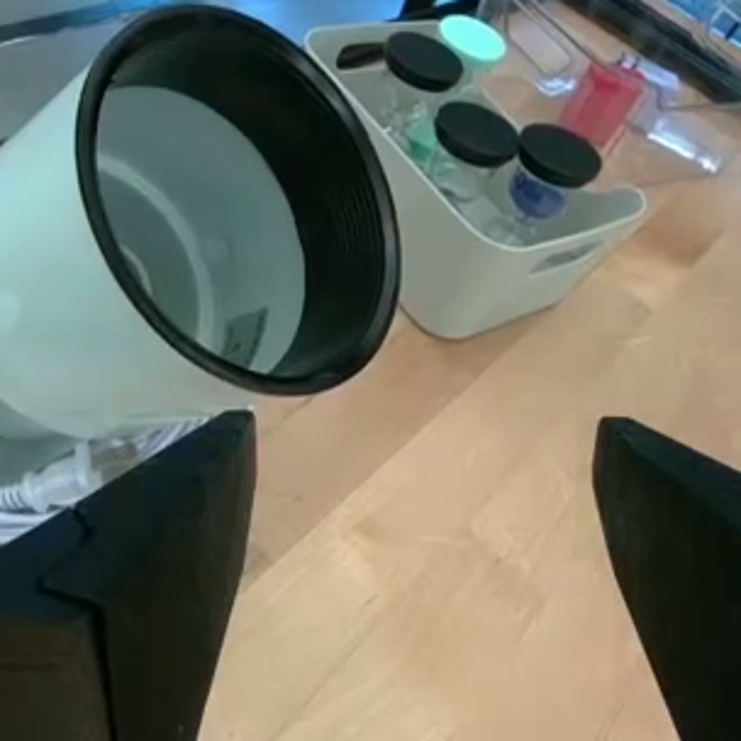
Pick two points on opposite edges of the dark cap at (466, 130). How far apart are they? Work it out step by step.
Physical span ≈ 4.5 cm
Edge pixels: (436, 115), (515, 154)
Span in the image = sqrt((515 - 436)^2 + (154 - 115)^2) = 88 px
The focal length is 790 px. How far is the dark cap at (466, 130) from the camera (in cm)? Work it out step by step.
Depth = focal length * physical span / span in the image = 790 * 4.5 / 88 = 40.4 cm
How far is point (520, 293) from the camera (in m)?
0.431
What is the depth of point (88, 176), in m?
0.178
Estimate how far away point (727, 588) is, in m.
0.074
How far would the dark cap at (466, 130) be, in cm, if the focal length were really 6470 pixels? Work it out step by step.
Depth = focal length * physical span / span in the image = 6470 * 4.5 / 88 = 330.9 cm
